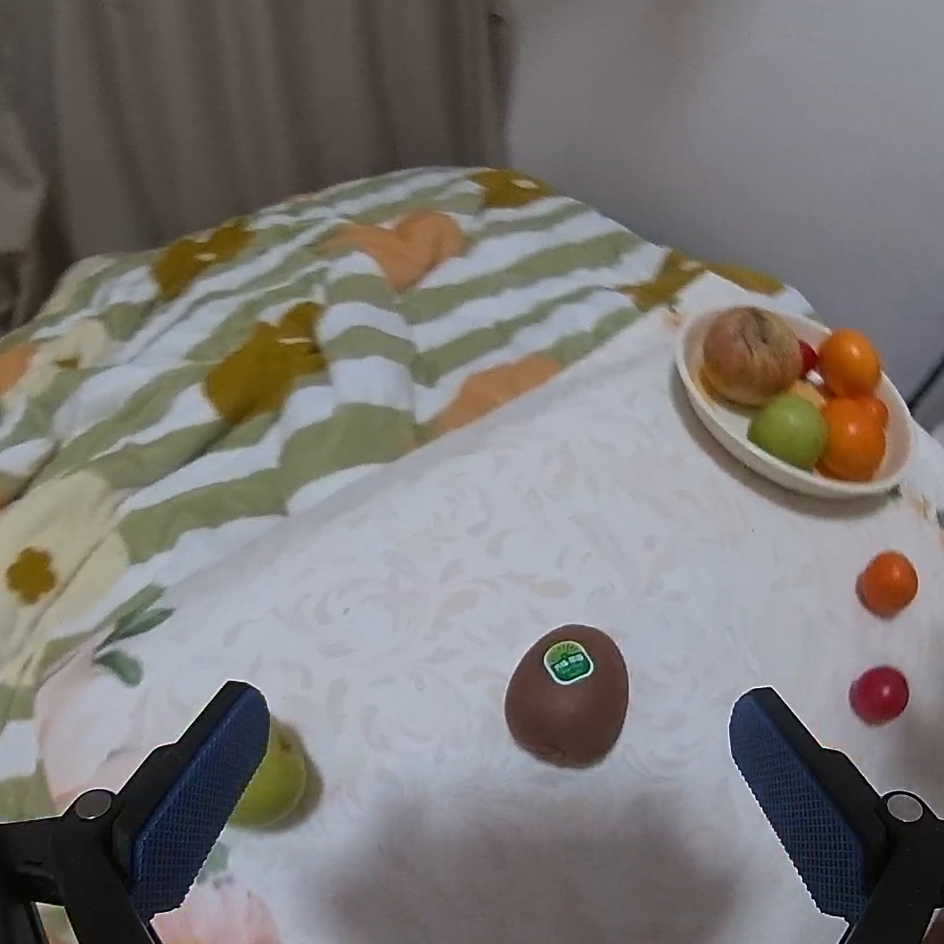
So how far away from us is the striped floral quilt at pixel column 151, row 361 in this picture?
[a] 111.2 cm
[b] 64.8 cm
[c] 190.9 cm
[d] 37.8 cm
b
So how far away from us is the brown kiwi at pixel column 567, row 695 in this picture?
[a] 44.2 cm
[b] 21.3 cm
b
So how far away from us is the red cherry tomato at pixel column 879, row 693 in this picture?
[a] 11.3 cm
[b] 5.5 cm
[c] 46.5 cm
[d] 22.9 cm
d
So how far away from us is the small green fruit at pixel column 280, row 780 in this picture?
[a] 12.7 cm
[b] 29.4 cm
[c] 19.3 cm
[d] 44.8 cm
c
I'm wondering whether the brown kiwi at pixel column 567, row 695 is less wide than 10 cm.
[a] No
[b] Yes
b
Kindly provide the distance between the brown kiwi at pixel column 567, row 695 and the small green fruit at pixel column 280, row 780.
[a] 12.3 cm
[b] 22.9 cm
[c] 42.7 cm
a
